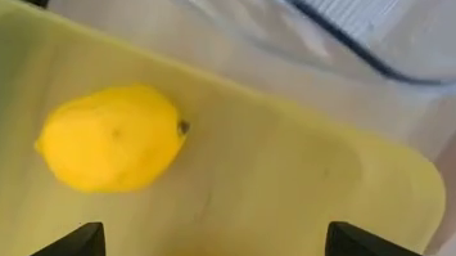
When the lemon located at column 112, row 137 is dragged toward the photo's centre, which side of it leads, left or right?
right
To keep the lemon in the shot while discarding one half, right or left, which half goes?
right
